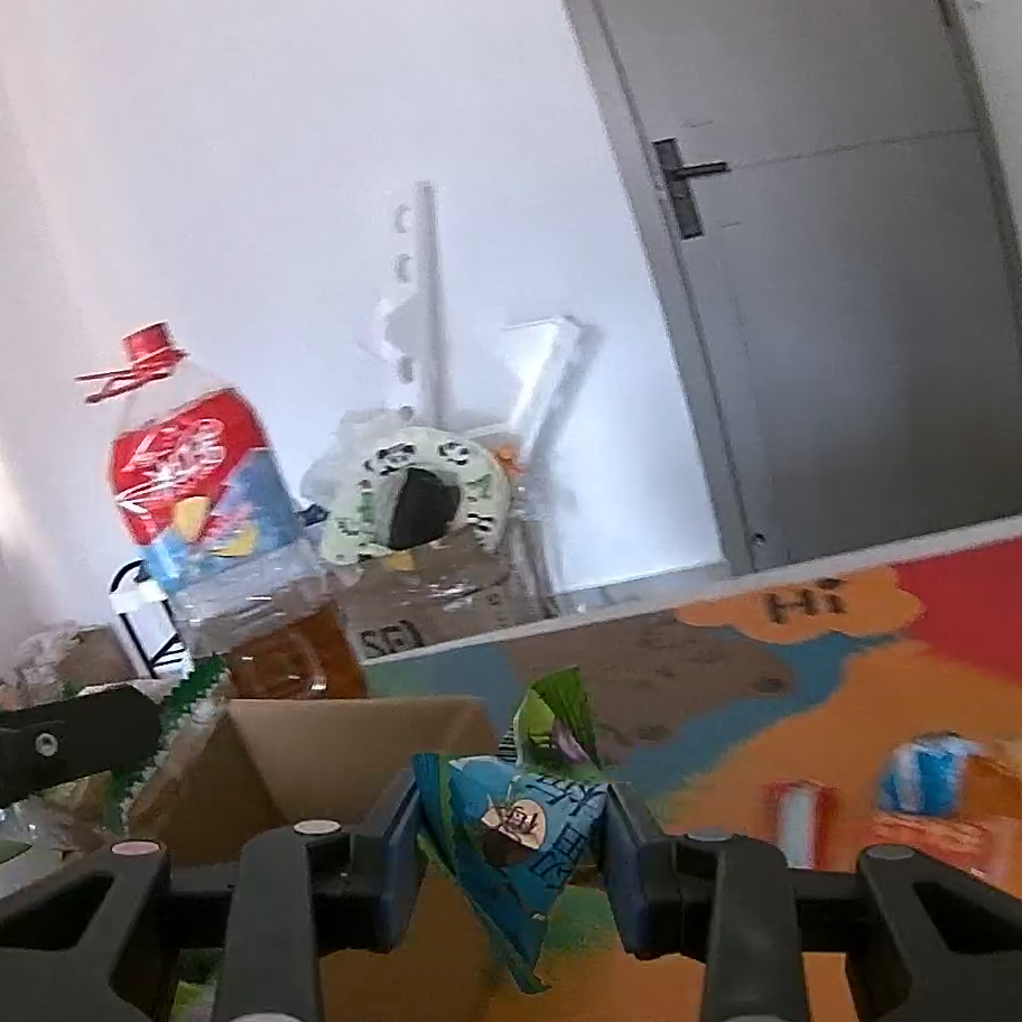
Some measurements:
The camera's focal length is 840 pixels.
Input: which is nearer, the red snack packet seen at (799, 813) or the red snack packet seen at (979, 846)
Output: The red snack packet seen at (979, 846)
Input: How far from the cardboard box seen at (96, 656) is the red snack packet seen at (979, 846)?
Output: 263.4 cm
